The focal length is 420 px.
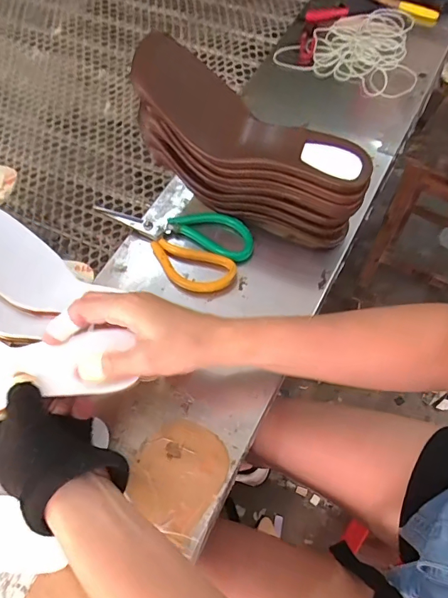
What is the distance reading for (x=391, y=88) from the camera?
2.003ft

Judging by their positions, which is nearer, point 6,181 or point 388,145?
point 6,181

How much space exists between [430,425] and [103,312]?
1.369ft

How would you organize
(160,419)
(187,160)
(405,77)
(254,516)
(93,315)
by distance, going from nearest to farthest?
(93,315)
(160,419)
(187,160)
(405,77)
(254,516)

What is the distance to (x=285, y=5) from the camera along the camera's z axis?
793 mm

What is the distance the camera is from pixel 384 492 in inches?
18.41

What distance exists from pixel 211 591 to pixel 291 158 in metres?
0.372

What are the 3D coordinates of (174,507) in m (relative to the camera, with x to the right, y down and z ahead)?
(-0.043, 0.182, 0.340)

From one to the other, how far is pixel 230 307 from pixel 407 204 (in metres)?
0.767

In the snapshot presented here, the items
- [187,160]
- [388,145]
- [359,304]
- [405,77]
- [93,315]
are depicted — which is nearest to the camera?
[93,315]

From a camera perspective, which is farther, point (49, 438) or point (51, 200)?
point (51, 200)

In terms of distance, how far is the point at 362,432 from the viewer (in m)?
0.504

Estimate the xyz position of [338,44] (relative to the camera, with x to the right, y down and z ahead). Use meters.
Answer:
(0.171, -0.363, 0.668)

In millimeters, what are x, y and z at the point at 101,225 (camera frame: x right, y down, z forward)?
(-150, -85, 548)

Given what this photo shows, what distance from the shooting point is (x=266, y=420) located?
0.544 metres

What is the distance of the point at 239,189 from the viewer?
46.7cm

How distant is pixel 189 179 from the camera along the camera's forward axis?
0.485 m

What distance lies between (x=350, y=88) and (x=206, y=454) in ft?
1.778

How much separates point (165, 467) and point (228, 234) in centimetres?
26.9

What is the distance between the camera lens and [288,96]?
61.4 centimetres

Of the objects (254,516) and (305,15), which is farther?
(254,516)

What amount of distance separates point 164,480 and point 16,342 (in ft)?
0.583

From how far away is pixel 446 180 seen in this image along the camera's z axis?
89.2 centimetres
